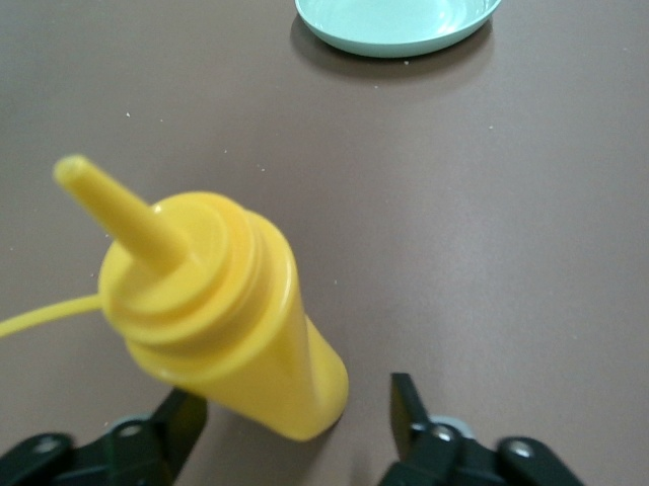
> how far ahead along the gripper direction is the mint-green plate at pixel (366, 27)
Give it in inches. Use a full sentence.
Along the gripper's pointing direction, the mint-green plate lies ahead of the fingertips by 9.5 inches.
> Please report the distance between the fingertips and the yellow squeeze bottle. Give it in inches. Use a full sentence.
The separation between the fingertips and the yellow squeeze bottle measures 4.0 inches.
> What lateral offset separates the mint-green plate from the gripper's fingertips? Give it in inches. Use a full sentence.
The lateral offset of the mint-green plate from the gripper fingertips is 2.0 inches to the right.
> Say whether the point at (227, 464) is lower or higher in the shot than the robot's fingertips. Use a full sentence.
In the shot, the point at (227, 464) appears lower than the robot's fingertips.
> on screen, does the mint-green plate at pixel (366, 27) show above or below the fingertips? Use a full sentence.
In the 2D image, the mint-green plate at pixel (366, 27) is above the fingertips.
